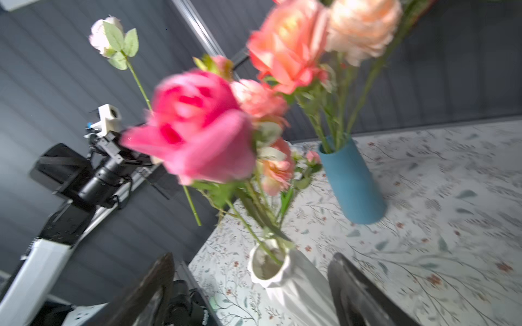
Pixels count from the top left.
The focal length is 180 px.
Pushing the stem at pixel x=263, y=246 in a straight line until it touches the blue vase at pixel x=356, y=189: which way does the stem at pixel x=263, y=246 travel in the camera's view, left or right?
right
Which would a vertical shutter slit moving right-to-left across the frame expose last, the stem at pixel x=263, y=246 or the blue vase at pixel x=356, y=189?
the stem
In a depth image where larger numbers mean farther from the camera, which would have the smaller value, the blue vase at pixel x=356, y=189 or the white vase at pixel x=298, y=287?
the white vase
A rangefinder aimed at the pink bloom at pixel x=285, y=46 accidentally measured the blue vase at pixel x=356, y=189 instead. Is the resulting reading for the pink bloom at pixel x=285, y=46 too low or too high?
too high
